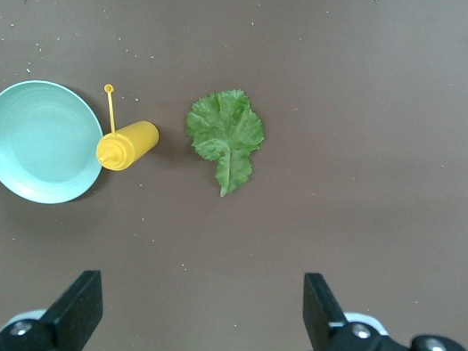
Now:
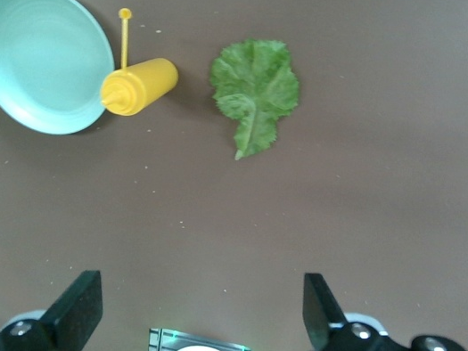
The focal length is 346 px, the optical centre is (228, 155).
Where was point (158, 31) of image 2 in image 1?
[136, 99]
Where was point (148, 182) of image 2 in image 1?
[147, 232]
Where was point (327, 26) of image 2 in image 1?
[274, 71]
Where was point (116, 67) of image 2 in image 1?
[105, 133]
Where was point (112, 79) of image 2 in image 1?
[105, 141]
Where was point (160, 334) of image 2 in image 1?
out of view
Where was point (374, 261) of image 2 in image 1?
[365, 267]
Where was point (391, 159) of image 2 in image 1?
[354, 171]
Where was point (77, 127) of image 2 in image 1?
[76, 194]
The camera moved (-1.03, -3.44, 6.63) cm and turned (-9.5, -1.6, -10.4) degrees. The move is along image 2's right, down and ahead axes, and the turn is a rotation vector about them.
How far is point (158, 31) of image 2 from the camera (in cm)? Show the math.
Match in image 1: (136, 99)
Lens distortion: small
Without the rotation = (136, 99) rotated by (9.5, 1.6, 10.4) degrees = (160, 23)
Parallax in y = 23 − 31 = -8 px, too small to triangulate
Depth ≈ 46.2 cm
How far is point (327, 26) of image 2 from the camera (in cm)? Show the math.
Match in image 1: (274, 71)
Lens distortion: small
Without the rotation = (274, 71) rotated by (9.5, 1.6, 10.4) degrees = (307, 18)
Parallax in x = 307 − 327 = -20 px
Pixels from centre = 307 − 228 = 79 px
Depth = (focal length × move right − pixels from centre × move ahead) / parallax = (346 × (-1.03) − 79 × 6.63) / (-20) = (-356.38 − 523.77) / (-20) = -880.15 / (-20) = 44.0 cm
